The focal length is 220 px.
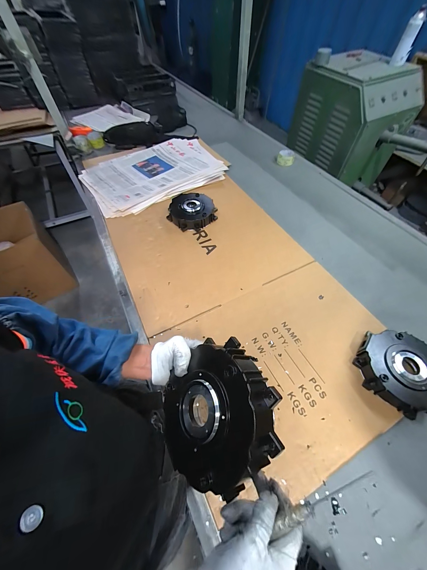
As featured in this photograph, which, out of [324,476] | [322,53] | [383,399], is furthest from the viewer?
[322,53]

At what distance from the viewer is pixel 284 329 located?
0.591 metres

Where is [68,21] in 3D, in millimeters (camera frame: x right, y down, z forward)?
(-748, -1357, 1111)

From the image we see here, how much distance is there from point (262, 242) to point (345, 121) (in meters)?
0.812

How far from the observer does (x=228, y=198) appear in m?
0.912

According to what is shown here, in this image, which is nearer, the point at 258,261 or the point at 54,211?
the point at 258,261

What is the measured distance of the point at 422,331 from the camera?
628 mm

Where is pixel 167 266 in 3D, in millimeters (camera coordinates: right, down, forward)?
(-155, -63, 720)

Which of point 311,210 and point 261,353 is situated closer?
point 261,353

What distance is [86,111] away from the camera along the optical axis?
137.8 centimetres

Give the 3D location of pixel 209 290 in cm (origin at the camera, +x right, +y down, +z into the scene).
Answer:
(-1.4, 1.8, 67.2)

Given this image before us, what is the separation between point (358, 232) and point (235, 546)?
37.39 inches

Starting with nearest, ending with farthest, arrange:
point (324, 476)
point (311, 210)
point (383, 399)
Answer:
point (324, 476), point (383, 399), point (311, 210)

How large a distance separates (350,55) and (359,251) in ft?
3.484

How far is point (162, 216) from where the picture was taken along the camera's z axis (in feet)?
2.743

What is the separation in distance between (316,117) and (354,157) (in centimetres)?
31.1

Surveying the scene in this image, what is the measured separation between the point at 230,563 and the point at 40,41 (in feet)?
6.390

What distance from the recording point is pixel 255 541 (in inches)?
8.32

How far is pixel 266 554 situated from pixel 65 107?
80.70 inches

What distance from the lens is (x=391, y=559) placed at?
0.368 m

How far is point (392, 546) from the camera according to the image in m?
0.376

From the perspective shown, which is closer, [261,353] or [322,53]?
[261,353]

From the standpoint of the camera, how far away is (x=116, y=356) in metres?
0.337
